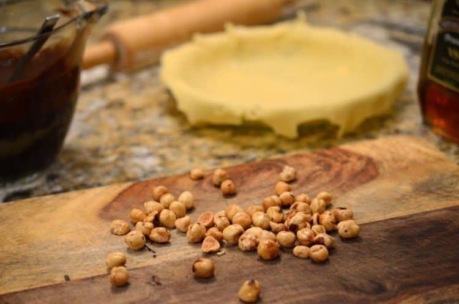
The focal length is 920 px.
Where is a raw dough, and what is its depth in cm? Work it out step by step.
Pixel: (284, 76)
Endpoints: (161, 74), (407, 78)
Size in the image = sqrt((407 - 161)^2 + (78 - 74)^2) = 246 px
Physical size: about 26.0 cm
Distance = focal length * physical size / size in the image = 920 * 26.0 / 246 = 97.2 cm
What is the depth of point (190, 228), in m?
0.735
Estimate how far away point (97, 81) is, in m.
1.057
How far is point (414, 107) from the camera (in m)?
0.972
